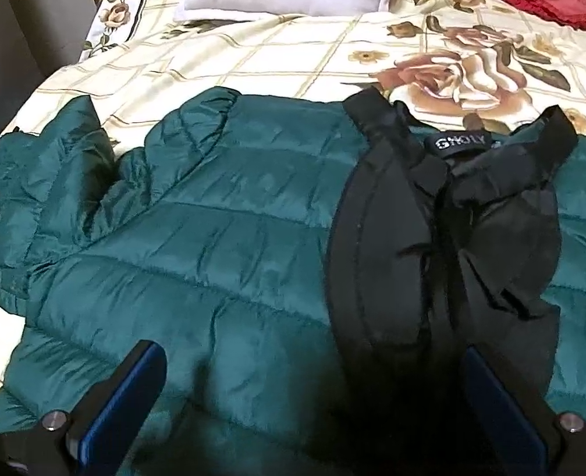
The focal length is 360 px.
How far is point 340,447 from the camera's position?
11.2 cm

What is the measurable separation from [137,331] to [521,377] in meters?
0.156

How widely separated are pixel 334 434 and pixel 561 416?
3.17 inches

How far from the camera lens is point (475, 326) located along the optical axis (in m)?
0.128

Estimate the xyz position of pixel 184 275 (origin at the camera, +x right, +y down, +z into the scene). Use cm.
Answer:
(-5.4, 1.8, 17.0)

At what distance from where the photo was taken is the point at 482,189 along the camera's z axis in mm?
172

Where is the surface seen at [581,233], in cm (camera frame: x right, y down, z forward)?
(15.8, -0.3, 14.9)

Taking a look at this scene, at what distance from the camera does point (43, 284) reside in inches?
6.88

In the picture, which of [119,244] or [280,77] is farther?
[280,77]

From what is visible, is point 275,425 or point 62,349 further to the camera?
point 62,349

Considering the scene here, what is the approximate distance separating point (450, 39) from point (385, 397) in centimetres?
44.4

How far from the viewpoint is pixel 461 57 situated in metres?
0.340

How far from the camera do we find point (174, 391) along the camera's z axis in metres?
0.134

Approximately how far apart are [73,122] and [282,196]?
0.572 feet

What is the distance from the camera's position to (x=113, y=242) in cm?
18.7

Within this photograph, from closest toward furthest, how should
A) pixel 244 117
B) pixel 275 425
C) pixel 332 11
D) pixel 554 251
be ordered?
pixel 275 425
pixel 554 251
pixel 244 117
pixel 332 11

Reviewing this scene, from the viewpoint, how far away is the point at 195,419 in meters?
0.126

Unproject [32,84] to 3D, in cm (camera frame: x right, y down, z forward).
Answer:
(-100.1, -58.6, 99.8)

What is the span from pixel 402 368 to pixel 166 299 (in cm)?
11.1

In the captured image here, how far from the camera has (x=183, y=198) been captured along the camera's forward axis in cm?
20.5

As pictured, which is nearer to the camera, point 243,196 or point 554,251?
point 554,251

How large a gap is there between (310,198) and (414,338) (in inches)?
3.66

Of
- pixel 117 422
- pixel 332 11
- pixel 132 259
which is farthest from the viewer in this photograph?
pixel 332 11
